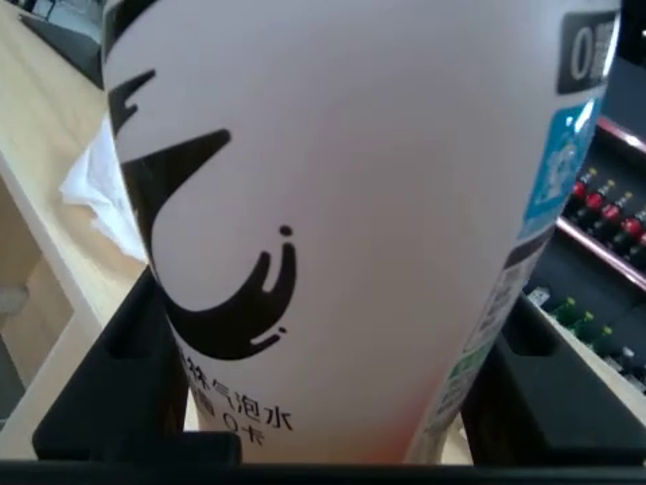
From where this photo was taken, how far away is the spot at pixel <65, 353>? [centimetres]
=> roughly 34.4 cm
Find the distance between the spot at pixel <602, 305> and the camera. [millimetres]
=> roughly 1911 mm
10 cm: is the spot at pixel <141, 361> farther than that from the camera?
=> no
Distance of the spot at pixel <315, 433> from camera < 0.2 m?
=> yes
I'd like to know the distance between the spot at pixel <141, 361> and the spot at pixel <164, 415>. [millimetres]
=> roughly 10 mm
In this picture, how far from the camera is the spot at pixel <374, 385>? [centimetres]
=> roughly 6.6 cm
